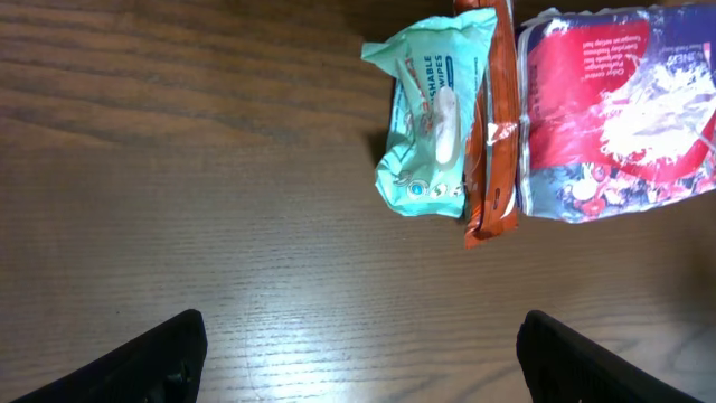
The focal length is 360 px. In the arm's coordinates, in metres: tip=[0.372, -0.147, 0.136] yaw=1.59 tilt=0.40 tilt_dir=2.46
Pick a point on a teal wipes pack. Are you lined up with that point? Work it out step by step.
Teal wipes pack: pixel (431, 123)
Where the gripper would land: (299, 220)
Gap right in the image ≈ 0.067 m
Gap up in the image ≈ 0.061 m
Image right, in the arm's axes = (cos(yaw), sin(yaw)) = (cos(1.59), sin(1.59)) = (-0.019, 1.000)
Image up, in the arm's axes = (-sin(yaw), cos(yaw)) = (-1.000, -0.019)
Move = gap right × image right + gap up × image up = 0.067 × (-0.019, 1.000) + 0.061 × (-1.000, -0.019) = (-0.062, 0.066) m
Goal = tip + move = (0.372, -0.147) + (-0.062, 0.066) = (0.310, -0.081) m
Distance to move = √((-0.062)² + 0.066²) = 0.091 m
Lined up (within 0.02 m)? 0.091 ≥ 0.02, so no
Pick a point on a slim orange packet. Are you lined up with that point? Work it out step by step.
Slim orange packet: pixel (492, 144)
Where the gripper would land: (299, 220)
Gap right in the image ≈ 0.115 m
Gap up in the image ≈ 0.050 m
Image right, in the arm's axes = (cos(yaw), sin(yaw)) = (cos(1.59), sin(1.59)) = (-0.019, 1.000)
Image up, in the arm's axes = (-sin(yaw), cos(yaw)) = (-1.000, -0.019)
Move = gap right × image right + gap up × image up = 0.115 × (-0.019, 1.000) + 0.050 × (-1.000, -0.019) = (-0.052, 0.114) m
Goal = tip + move = (0.372, -0.147) + (-0.052, 0.114) = (0.320, -0.033) m
Distance to move = √((-0.052)² + 0.114²) = 0.125 m
Lined up (within 0.02 m)? 0.125 ≥ 0.02, so no
